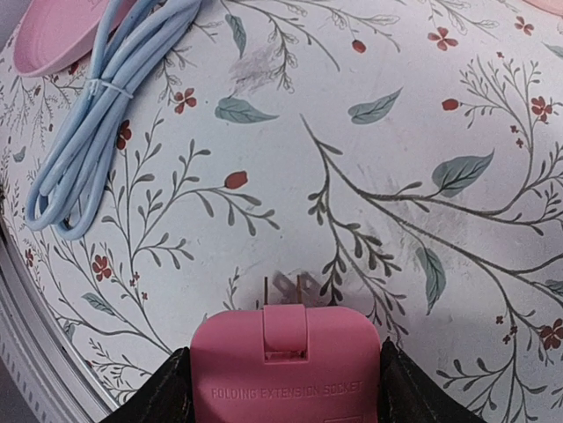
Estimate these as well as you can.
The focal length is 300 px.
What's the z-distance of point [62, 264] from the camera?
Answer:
158 mm.
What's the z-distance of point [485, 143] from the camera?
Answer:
105 mm.
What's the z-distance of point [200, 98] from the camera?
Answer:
141 mm.
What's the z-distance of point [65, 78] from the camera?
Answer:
178 mm.
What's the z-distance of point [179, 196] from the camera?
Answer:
138 mm.
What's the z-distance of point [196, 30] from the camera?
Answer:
147 mm.
